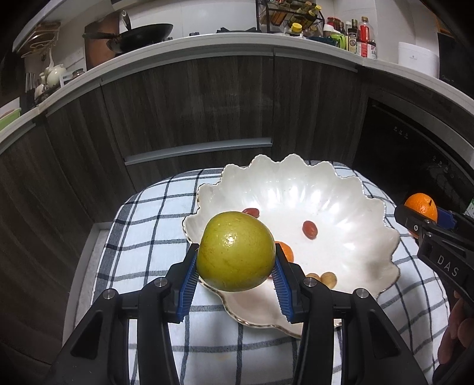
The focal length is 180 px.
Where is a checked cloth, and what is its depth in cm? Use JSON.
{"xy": [214, 350], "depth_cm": 15.1}
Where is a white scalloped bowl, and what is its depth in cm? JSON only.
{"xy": [354, 245], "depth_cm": 22.5}
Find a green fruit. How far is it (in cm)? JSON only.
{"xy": [236, 251], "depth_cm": 8.3}
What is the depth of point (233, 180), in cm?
28.8
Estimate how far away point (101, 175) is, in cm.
63.3
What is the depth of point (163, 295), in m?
0.066
